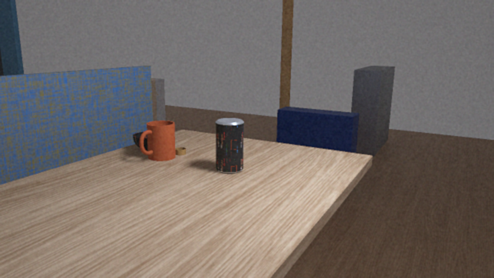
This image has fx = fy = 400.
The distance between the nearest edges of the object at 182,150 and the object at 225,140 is 0.147 m.
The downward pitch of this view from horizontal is 14 deg.
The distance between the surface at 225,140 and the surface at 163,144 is 0.196 m.
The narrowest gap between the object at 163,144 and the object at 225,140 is 0.141 m.
